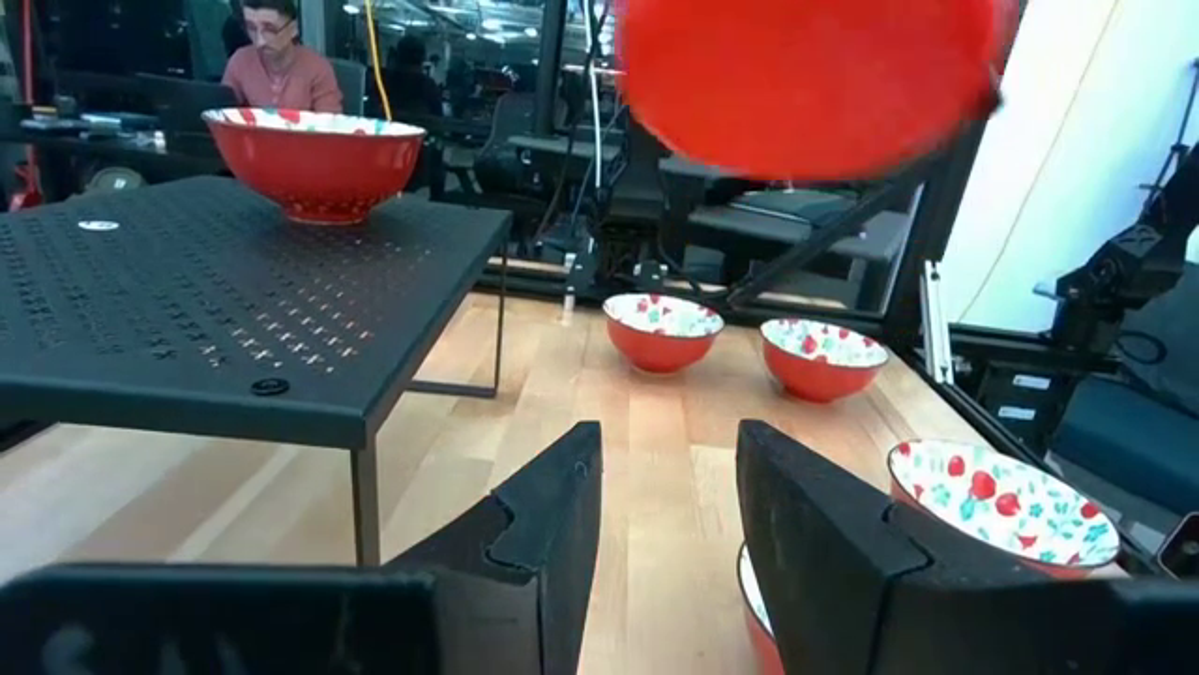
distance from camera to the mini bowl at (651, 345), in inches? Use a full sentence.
The depth of the mini bowl at (651, 345) is 22.1in.
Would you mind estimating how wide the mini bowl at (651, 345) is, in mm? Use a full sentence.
The span of the mini bowl at (651, 345) from edge to edge is 101mm.
